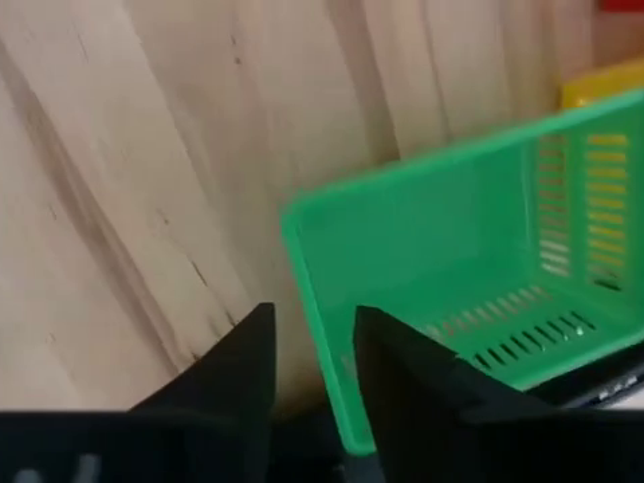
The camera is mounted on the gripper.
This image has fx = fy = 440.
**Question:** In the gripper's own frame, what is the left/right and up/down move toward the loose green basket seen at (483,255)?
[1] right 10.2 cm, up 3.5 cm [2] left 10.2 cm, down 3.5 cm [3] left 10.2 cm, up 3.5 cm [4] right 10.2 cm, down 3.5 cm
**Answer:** [4] right 10.2 cm, down 3.5 cm

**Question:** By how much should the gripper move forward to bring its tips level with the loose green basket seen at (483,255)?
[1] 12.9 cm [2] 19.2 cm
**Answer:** [1] 12.9 cm

